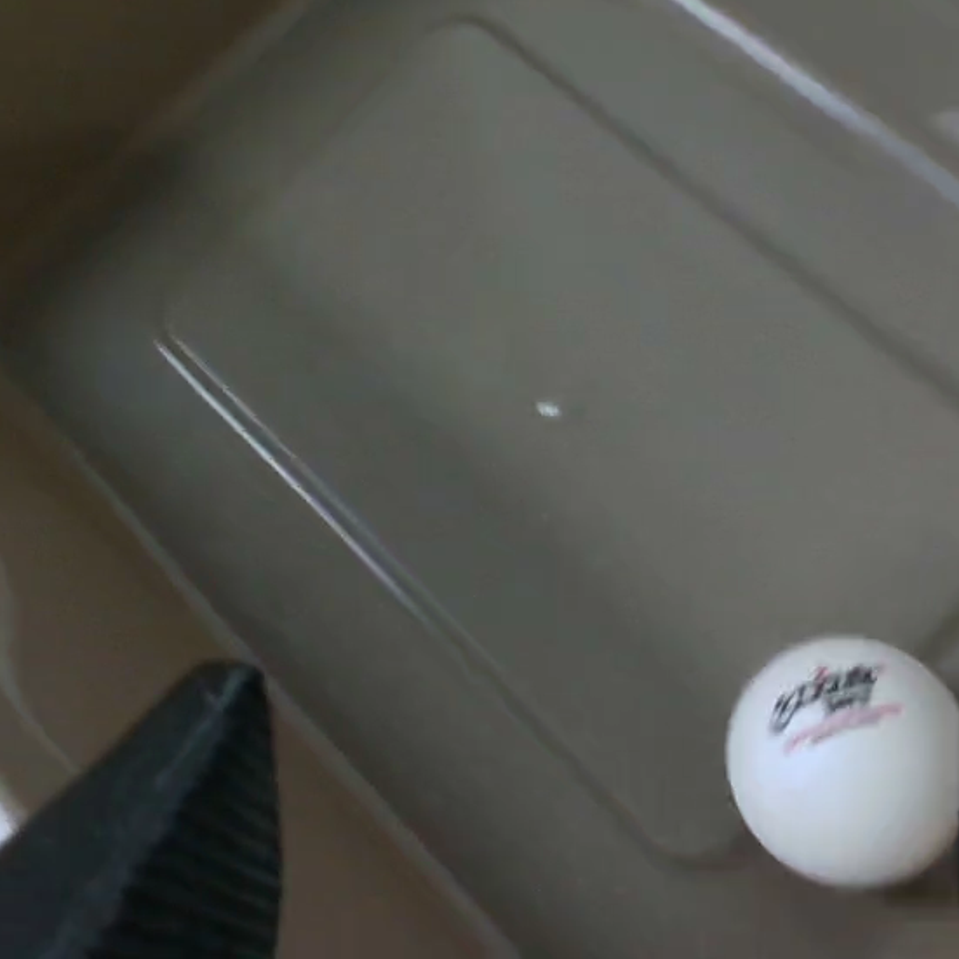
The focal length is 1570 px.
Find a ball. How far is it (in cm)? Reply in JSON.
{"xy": [850, 730], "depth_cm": 25.4}
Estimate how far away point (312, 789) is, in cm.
29.0
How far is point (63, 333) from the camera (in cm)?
35.6
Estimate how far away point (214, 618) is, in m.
0.32
